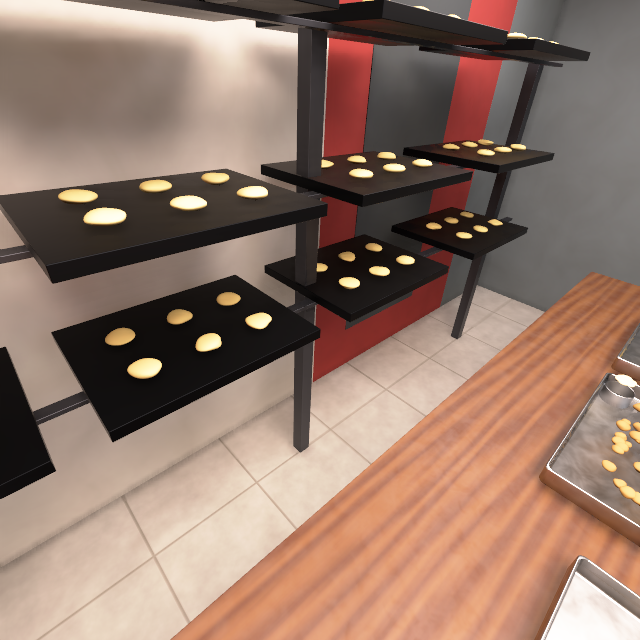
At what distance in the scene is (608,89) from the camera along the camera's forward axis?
255.0cm

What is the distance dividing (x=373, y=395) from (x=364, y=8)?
1923 millimetres

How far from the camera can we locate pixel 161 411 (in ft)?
2.966

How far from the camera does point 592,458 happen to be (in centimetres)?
104.8

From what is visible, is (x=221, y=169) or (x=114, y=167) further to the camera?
(x=221, y=169)

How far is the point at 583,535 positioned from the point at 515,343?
2.553 ft

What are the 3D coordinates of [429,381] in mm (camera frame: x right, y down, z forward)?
(726, 408, 2500)

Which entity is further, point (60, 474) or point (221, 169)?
point (60, 474)

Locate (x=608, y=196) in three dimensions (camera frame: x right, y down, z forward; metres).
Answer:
(2.102, -0.900, 2.746)

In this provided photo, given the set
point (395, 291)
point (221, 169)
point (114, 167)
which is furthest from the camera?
point (395, 291)

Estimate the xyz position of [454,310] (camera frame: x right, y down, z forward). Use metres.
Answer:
(1.177, -0.083, 3.299)

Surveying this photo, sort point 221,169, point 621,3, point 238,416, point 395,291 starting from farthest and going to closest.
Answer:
point 621,3, point 238,416, point 395,291, point 221,169

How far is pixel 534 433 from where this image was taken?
1123 mm

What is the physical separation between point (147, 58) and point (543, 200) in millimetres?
3044

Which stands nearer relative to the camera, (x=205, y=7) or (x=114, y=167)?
(x=205, y=7)

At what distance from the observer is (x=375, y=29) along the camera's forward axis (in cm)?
104.9

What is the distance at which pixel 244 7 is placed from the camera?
2.661 feet

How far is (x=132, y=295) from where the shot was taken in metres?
1.366

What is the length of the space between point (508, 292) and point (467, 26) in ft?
9.393

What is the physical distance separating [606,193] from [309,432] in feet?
8.944

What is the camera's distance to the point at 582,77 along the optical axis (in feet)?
8.617

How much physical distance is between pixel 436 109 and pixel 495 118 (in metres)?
0.779

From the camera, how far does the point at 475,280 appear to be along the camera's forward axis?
8.708 ft
